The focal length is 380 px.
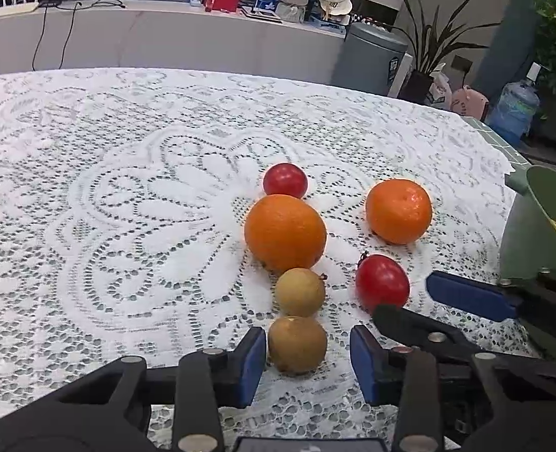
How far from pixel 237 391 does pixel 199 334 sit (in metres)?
0.082

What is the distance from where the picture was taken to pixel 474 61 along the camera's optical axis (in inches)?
81.14

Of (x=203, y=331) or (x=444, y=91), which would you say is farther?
(x=444, y=91)

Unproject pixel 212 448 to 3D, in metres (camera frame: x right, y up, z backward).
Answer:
(-0.013, -0.040, -0.060)

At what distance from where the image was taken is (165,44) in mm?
1296

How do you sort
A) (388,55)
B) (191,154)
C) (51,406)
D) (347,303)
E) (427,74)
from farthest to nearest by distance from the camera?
(427,74) > (388,55) > (191,154) > (347,303) > (51,406)

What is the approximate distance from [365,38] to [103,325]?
146.6 centimetres

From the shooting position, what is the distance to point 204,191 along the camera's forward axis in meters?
0.258

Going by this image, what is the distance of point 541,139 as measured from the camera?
2.264m

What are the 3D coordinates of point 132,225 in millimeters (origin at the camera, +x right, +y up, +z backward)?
(-89, 1, -219)

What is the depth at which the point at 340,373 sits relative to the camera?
0.573ft

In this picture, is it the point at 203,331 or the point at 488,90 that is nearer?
the point at 203,331

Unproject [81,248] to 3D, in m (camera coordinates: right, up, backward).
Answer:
(-0.113, -0.012, -0.195)

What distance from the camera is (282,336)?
0.162 m

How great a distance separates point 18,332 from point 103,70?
0.357 m

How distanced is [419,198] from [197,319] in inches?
6.54

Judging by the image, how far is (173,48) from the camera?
4.330ft

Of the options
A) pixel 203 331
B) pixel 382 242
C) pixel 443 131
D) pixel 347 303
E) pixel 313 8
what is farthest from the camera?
pixel 313 8

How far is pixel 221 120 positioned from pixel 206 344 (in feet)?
0.782

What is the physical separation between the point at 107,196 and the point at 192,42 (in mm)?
1319

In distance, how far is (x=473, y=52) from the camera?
201.8cm

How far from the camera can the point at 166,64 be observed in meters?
1.356

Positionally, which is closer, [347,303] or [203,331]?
[203,331]
